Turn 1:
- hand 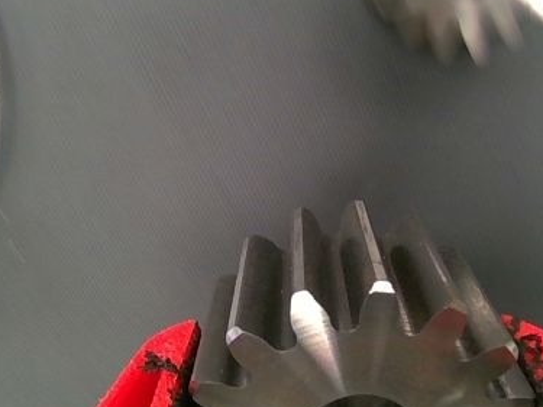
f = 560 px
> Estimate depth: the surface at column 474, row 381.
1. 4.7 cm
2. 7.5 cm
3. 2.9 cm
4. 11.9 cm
2. 7.5 cm
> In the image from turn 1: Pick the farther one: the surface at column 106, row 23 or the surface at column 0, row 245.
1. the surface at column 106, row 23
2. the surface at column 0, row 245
2. the surface at column 0, row 245
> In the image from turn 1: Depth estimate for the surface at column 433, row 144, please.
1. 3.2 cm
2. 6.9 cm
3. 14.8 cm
3. 14.8 cm
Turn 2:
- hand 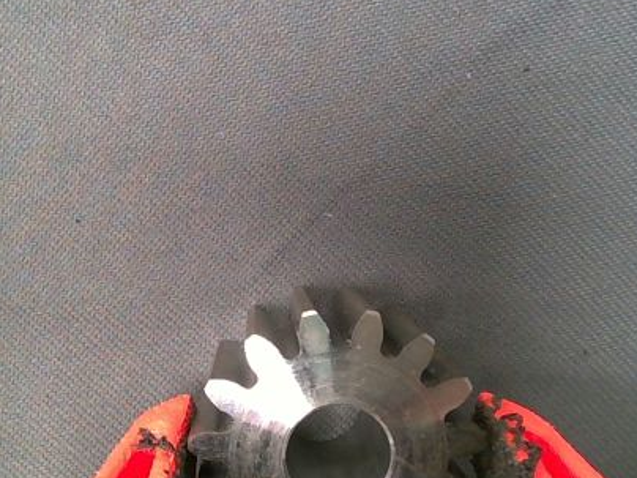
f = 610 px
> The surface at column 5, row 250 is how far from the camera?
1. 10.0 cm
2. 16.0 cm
1. 10.0 cm
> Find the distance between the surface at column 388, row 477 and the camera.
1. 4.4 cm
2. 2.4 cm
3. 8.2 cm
3. 8.2 cm
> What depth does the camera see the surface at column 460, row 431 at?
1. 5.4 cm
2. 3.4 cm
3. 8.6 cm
3. 8.6 cm
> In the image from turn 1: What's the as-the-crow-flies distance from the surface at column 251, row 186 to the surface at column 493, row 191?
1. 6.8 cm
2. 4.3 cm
1. 6.8 cm
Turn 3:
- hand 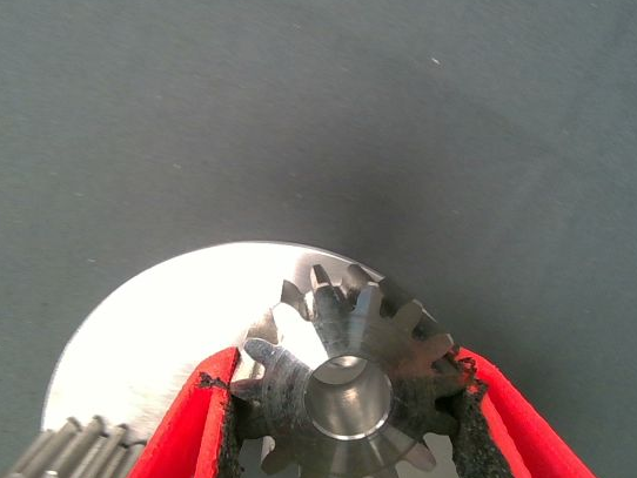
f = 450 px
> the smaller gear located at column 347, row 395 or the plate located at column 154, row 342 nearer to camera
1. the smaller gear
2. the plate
1. the smaller gear
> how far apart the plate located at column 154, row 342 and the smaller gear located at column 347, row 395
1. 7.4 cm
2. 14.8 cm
1. 7.4 cm
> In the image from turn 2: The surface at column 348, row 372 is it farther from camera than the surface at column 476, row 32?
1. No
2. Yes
1. No
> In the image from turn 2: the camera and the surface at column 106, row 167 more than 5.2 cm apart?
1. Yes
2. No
1. Yes
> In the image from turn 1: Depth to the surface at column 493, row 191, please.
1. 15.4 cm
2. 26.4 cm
1. 15.4 cm
